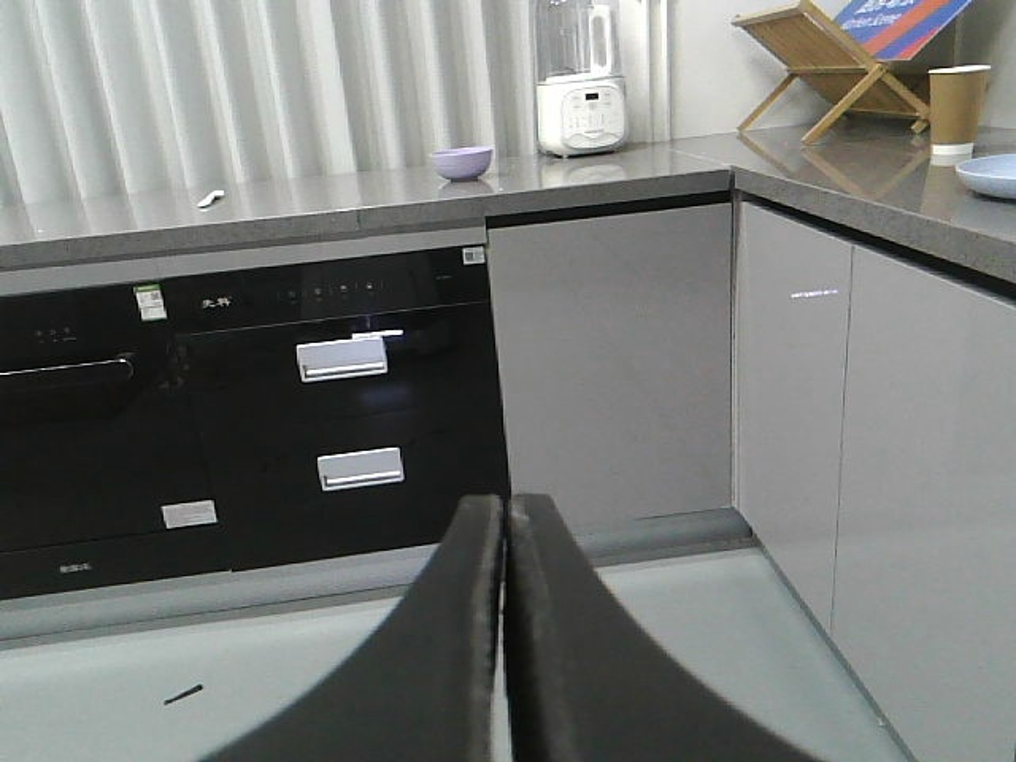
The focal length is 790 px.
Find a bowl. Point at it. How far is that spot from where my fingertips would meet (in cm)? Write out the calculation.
Where the fingertips would meet: pixel (508, 553), depth ≈ 12.0 cm
Bowl: pixel (453, 162), depth ≈ 158.8 cm
Ahead = object depth - fingertip depth = 158.8 - 12.0 = 146.8 cm
Right of the fingertips ≈ -11.0 cm
Down from the fingertips ≈ -42.0 cm
Straight-line distance = √(ahead² + right² + down²) = √(146.8² + (-11.0)² + (-42.0)²) = 153.1 cm
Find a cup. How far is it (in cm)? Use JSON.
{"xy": [958, 86], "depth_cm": 116.2}
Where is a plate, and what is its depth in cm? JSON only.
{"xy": [989, 175], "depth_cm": 92.5}
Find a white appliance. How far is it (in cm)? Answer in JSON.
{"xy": [580, 83], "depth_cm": 178.9}
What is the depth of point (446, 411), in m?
1.576
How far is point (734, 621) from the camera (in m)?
1.519
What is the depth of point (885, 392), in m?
1.021
